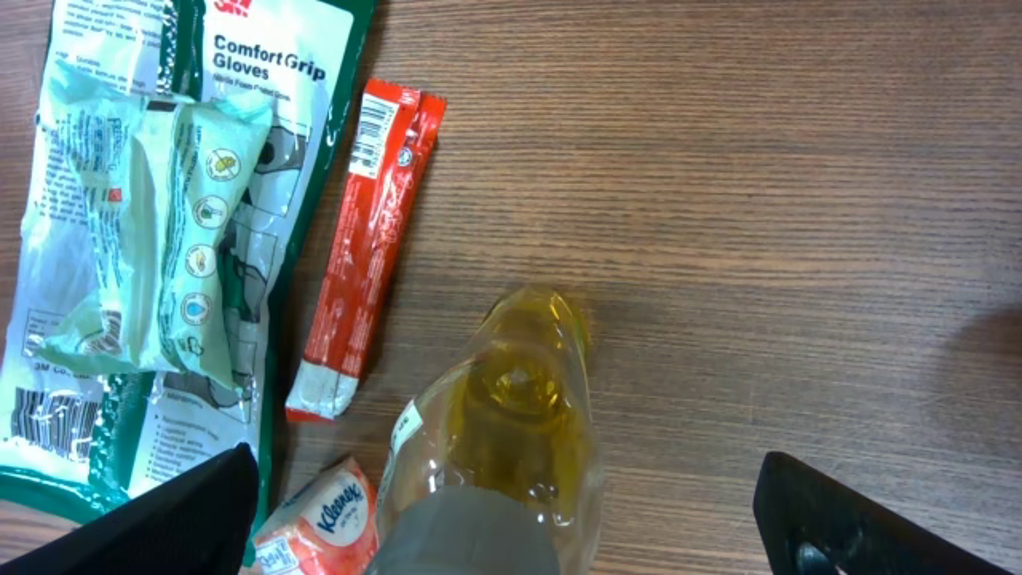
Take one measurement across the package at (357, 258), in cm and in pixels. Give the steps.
True size ≈ 14.8 cm
Opposite edges: (309, 419), (408, 88)
Apparent size = √((408 − 309)² + (419 − 88)²) = 345 px
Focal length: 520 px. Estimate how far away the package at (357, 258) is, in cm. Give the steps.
Distance = focal length × true size / apparent size = 520 × 14.8 / 345 = 22.3 cm
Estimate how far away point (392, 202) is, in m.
0.213
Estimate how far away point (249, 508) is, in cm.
9.3
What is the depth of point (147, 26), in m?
0.211
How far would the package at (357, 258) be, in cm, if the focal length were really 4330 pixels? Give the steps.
Distance = focal length × true size / apparent size = 4330 × 14.8 / 345 = 185.8 cm
